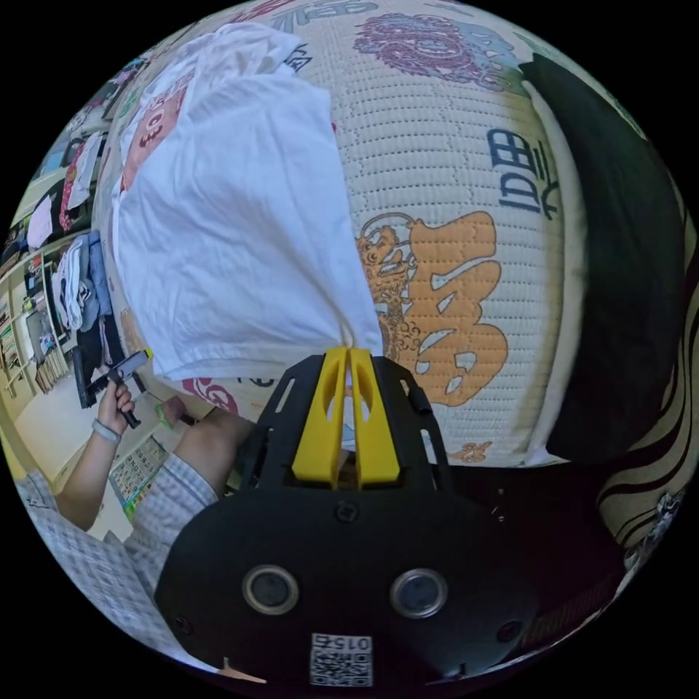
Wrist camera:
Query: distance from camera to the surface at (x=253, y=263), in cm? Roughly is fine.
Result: Approximately 15 centimeters.
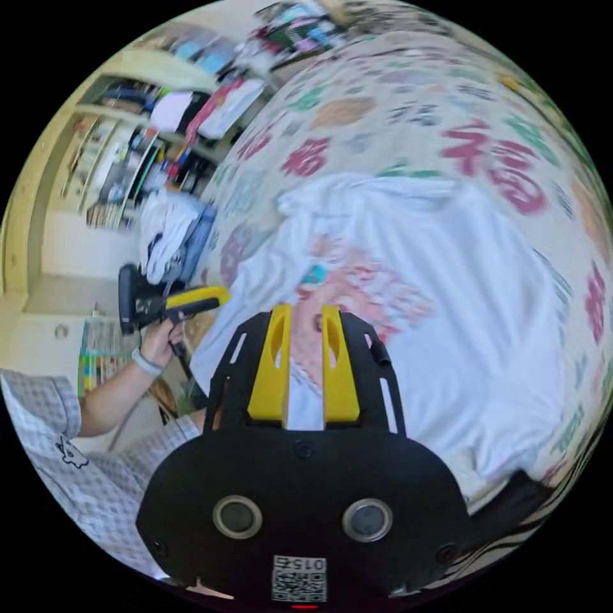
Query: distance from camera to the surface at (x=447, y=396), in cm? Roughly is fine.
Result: Approximately 16 centimeters.
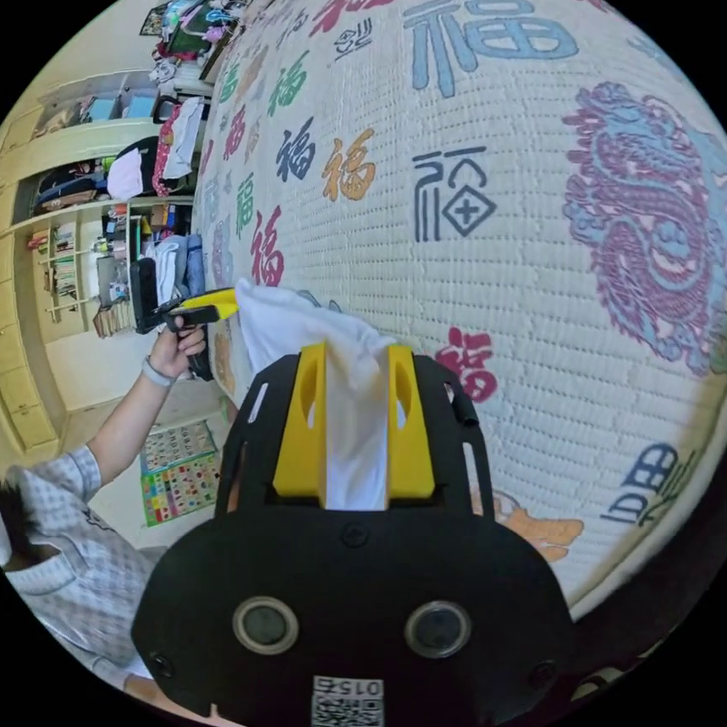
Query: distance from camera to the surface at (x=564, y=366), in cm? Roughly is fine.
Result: Approximately 9 centimeters.
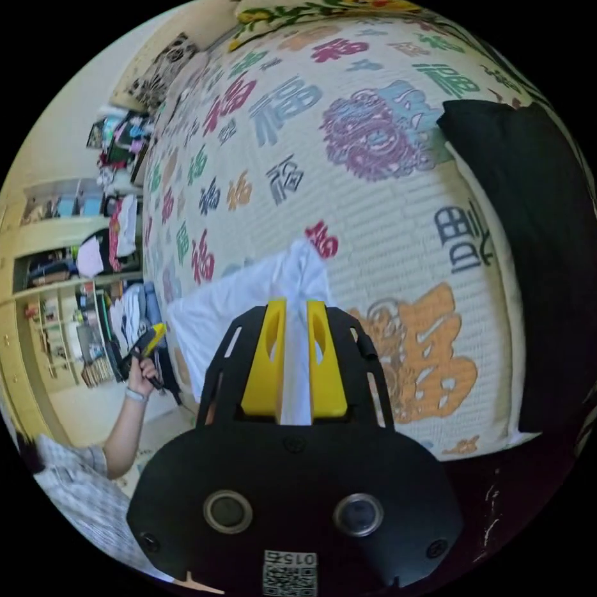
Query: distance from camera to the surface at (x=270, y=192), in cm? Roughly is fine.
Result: Approximately 21 centimeters.
